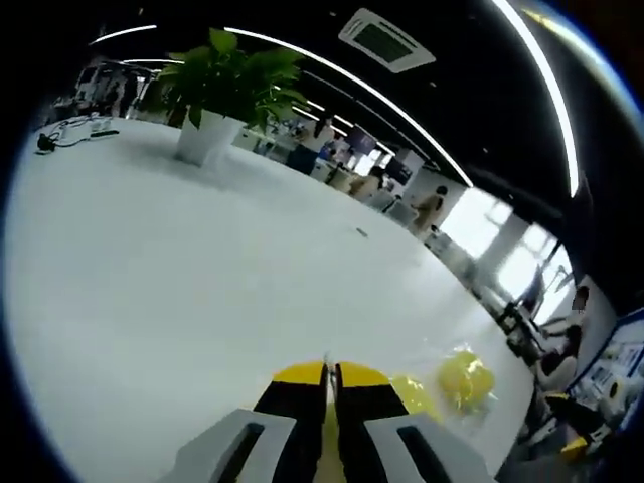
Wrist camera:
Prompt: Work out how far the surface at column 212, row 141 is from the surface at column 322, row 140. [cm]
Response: around 239.8 centimetres

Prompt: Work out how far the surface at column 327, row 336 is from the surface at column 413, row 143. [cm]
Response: around 620.5 centimetres

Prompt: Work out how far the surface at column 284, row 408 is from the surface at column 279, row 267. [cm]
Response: around 19.4 centimetres

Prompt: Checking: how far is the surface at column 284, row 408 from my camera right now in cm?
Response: around 6.1 centimetres

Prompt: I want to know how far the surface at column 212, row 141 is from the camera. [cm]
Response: around 35.0 centimetres

